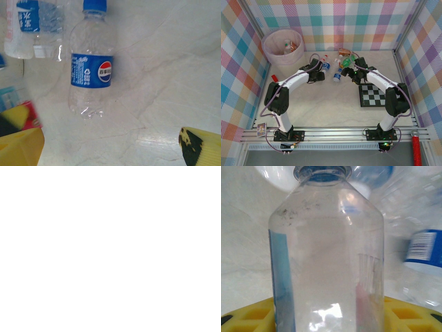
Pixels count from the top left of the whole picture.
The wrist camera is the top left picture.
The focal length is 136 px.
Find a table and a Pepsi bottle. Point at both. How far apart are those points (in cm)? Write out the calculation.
Table: pixel (165, 69), depth ≈ 16.4 cm
Pepsi bottle: pixel (91, 69), depth ≈ 16.4 cm
Gap across the image ≈ 9.0 cm
Depth gap = 16.4 - 16.4 = 0.0 cm
Total distance = √(gap across the image² + depth gap²) = √(9.0² + 0.0²) = 9.0 cm
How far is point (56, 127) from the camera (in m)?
0.342
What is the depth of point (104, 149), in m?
0.255
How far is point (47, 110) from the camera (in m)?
0.351
